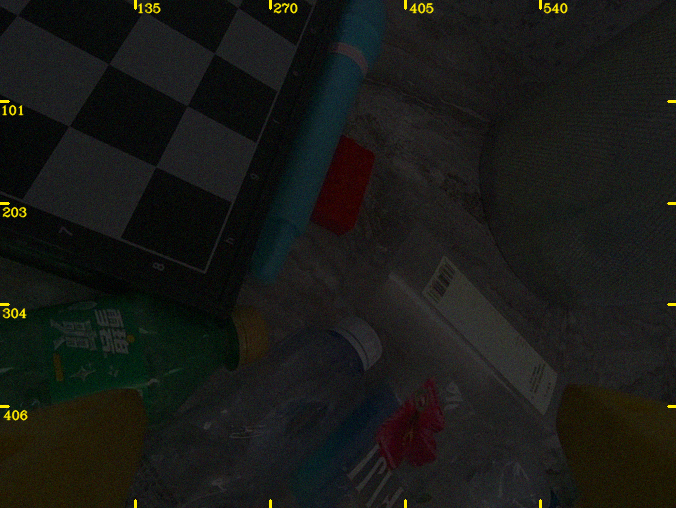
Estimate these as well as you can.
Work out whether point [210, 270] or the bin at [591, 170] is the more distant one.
The bin at [591, 170].
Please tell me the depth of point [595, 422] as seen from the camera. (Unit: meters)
0.080 m.
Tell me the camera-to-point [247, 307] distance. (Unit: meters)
0.215 m.
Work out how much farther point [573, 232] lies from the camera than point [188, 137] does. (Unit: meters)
0.101 m.
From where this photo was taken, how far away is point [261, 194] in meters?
0.225 m.
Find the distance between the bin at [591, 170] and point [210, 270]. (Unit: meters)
0.266 m.
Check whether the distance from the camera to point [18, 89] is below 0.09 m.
No.
